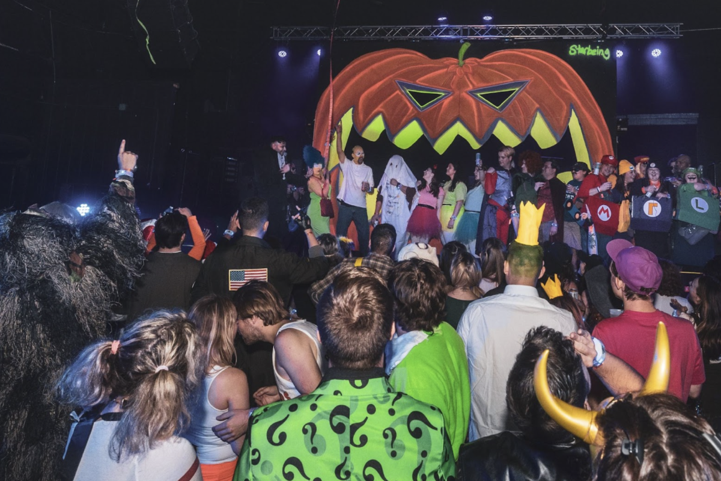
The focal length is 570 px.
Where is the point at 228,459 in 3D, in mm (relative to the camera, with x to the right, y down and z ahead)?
(-540, 890, 2328)

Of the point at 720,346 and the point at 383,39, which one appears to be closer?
the point at 720,346

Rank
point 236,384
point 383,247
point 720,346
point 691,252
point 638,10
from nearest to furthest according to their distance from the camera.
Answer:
point 236,384 → point 720,346 → point 383,247 → point 691,252 → point 638,10

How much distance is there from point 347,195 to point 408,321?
6.57 meters

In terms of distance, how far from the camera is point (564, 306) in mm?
3223

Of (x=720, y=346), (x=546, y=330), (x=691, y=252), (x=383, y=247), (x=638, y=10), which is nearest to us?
(x=546, y=330)

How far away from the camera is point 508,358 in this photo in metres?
2.50

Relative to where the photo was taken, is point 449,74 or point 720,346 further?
point 449,74

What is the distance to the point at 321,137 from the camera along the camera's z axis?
896 centimetres

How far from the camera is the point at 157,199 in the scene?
25.9 feet

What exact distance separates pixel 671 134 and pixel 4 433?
970cm

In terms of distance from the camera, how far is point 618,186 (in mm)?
8086

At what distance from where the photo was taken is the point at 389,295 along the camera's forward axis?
5.26ft

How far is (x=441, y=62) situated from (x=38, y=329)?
828cm

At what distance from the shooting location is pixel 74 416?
64.2 inches

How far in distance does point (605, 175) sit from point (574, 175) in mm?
402

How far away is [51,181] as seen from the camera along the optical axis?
7.93 metres

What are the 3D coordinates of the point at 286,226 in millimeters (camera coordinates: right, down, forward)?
(-1043, -200, 8094)

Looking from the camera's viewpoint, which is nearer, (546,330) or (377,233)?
(546,330)

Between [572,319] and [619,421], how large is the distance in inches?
64.1

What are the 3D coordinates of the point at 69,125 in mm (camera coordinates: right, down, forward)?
(-4054, -1606, 7973)

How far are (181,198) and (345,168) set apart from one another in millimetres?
2483

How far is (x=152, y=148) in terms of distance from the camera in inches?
310
